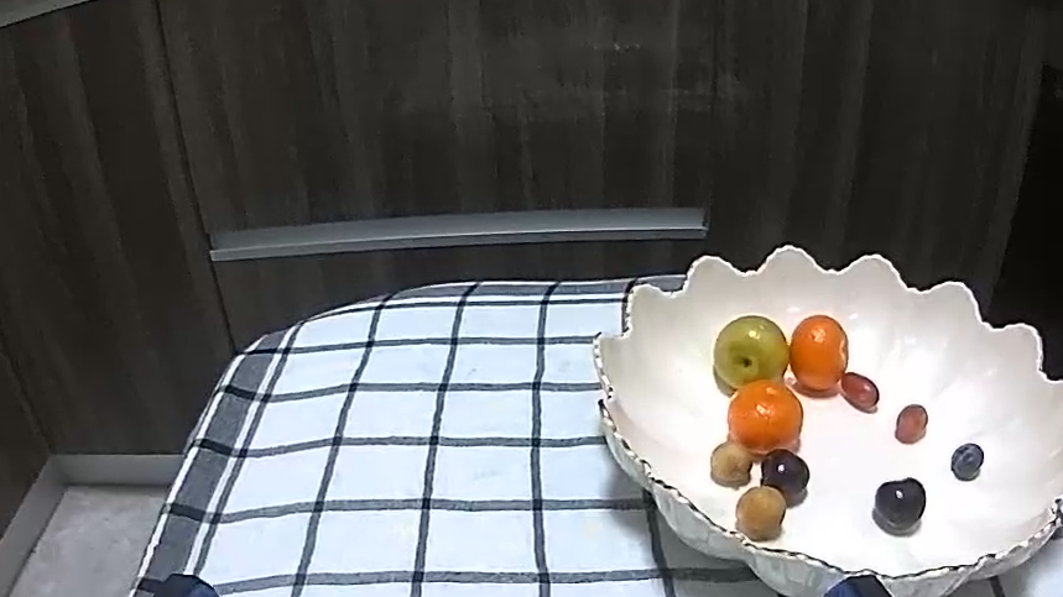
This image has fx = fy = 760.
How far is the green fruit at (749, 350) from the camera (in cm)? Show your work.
Physical span: about 4.8 cm
Edge pixels: (713, 360), (787, 340)
Apparent span = sqrt((787 - 713)^2 + (360 - 340)^2) = 77 px
Depth = focal length * physical span / apparent span = 760 * 4.8 / 77 = 47.4 cm
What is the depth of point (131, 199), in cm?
80.3
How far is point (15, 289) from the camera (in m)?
0.866
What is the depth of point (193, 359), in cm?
94.0
